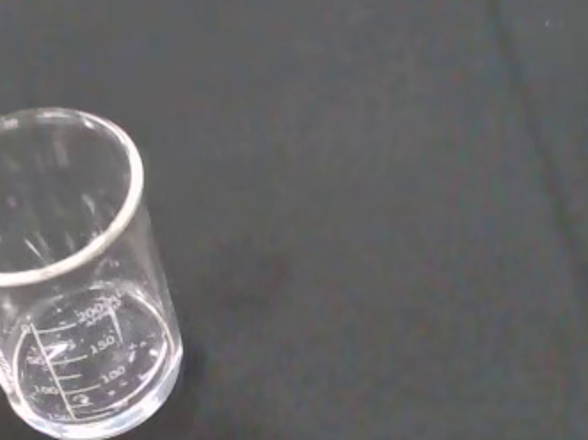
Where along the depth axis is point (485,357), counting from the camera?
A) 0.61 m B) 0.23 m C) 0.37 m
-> C
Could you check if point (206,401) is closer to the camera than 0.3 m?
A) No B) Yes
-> A
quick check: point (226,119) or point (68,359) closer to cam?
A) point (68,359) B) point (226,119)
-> A
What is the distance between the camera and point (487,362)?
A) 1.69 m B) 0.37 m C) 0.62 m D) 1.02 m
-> B
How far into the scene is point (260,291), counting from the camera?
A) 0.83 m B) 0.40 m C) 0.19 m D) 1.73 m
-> B
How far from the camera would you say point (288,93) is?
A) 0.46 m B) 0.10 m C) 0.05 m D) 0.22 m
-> A
